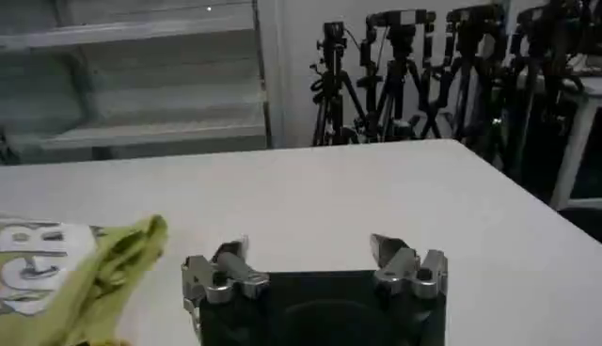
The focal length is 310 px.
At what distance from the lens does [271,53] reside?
99.4 cm

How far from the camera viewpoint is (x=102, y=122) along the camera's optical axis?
137.8 cm

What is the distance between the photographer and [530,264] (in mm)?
327

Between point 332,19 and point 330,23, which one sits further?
point 332,19

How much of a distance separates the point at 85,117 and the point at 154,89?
1.165 feet

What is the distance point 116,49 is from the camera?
4.563 ft

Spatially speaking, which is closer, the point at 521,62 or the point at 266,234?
the point at 266,234

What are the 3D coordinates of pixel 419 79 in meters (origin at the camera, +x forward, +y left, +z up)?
(1.257, -0.462, 0.403)

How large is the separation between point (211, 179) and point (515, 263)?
1.608 ft

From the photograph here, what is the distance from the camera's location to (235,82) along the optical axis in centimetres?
143.8

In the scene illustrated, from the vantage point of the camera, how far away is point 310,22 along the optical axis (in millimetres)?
1494

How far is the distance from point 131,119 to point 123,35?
0.427 m

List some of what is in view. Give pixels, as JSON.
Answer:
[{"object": "shirt", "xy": [95, 274]}]

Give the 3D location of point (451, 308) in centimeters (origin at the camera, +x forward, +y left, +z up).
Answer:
(28.3, -13.4, -11.9)

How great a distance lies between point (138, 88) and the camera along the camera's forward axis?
1456 millimetres

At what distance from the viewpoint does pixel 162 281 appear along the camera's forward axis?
347 mm

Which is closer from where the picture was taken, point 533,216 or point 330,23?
point 533,216

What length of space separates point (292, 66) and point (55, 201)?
4.013 ft
